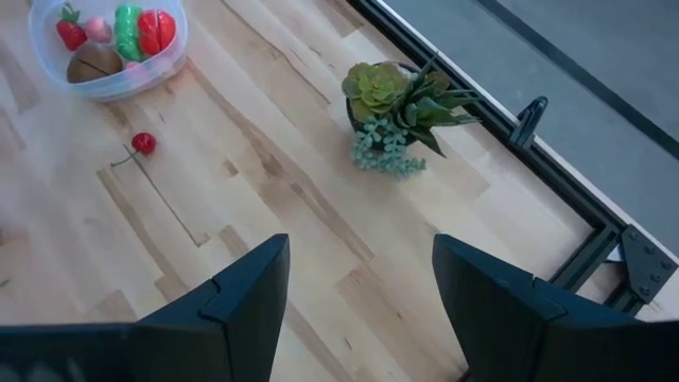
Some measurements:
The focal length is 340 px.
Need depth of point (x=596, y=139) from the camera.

147.0 cm

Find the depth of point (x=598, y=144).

146.3 cm

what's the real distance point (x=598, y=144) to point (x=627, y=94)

31.7 cm

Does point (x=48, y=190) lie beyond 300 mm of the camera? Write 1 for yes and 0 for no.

1

